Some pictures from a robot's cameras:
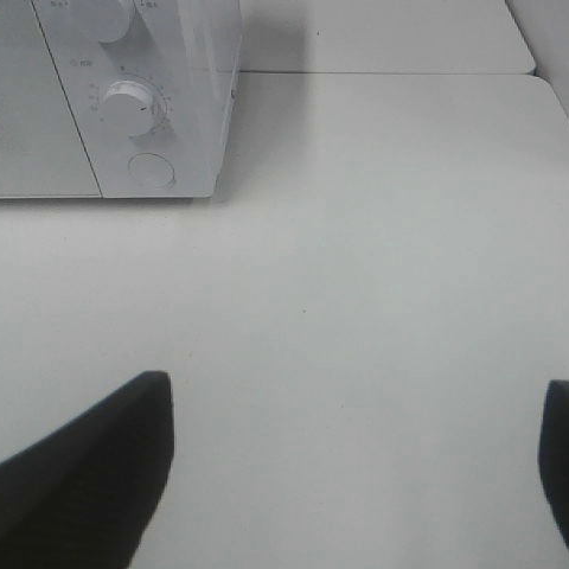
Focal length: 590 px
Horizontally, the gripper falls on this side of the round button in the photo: right
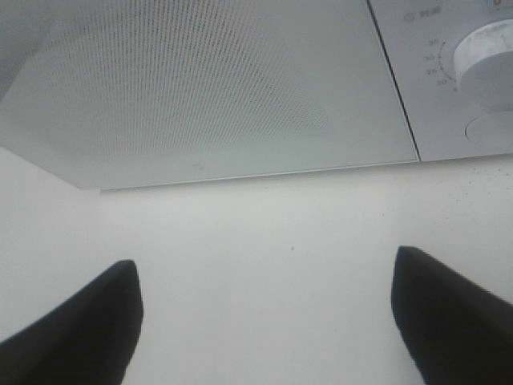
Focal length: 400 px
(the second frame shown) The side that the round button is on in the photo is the right.
